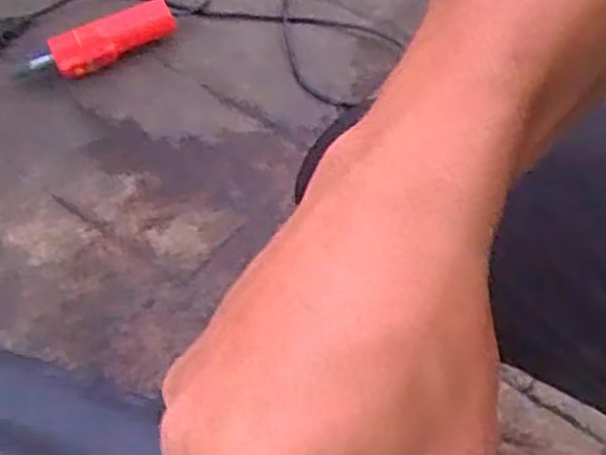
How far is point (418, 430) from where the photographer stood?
17.1 centimetres

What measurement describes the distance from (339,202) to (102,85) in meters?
0.653

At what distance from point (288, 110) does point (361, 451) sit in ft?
2.134

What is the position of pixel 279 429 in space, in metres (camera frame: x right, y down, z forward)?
(-0.005, 0.043, 0.162)

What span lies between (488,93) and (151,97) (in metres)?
0.644

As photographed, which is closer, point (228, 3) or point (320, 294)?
point (320, 294)

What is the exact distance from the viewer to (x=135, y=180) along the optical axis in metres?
0.740

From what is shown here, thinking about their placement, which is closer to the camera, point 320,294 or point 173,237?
point 320,294

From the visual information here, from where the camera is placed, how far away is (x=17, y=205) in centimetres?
72.5

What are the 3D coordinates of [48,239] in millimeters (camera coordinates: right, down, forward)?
(-237, 11, 704)

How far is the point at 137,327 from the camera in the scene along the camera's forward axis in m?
0.664

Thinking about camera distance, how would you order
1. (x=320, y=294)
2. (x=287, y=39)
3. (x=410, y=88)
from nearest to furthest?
(x=320, y=294), (x=410, y=88), (x=287, y=39)

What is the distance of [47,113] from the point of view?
2.553 feet

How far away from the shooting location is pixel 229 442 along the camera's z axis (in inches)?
6.51

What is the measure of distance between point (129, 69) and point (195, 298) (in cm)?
27.3

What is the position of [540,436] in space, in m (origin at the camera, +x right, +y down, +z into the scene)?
(0.191, 0.168, 0.619)

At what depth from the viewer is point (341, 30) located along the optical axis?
84.8 cm

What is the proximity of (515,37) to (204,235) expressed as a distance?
538mm

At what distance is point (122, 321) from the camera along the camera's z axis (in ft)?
2.185

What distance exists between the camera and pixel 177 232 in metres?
0.713

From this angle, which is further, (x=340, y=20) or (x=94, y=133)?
(x=340, y=20)

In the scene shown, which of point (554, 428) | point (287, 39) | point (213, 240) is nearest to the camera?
point (554, 428)

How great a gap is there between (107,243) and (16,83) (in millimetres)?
216
